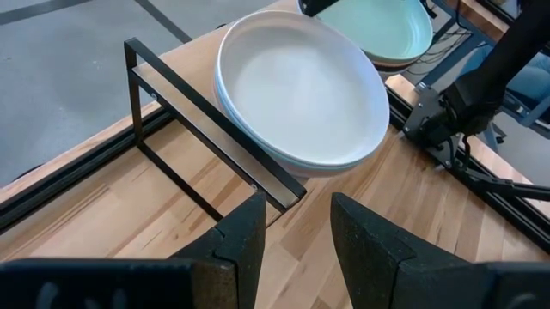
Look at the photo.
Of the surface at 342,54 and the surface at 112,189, the surface at 342,54 is higher.
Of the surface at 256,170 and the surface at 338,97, the surface at 338,97 is higher.
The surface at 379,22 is 19.6 centimetres above the work surface.
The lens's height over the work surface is 37.1 centimetres.
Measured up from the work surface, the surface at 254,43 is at 18.5 centimetres.
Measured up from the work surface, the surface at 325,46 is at 18.8 centimetres.
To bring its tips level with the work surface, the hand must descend 27.6 centimetres.
